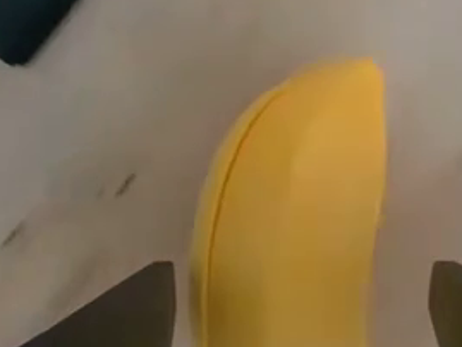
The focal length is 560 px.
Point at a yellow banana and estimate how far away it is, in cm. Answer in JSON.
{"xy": [294, 186], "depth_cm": 9.6}
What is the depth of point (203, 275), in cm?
10.1
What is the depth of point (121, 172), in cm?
12.8
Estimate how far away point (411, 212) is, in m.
0.13
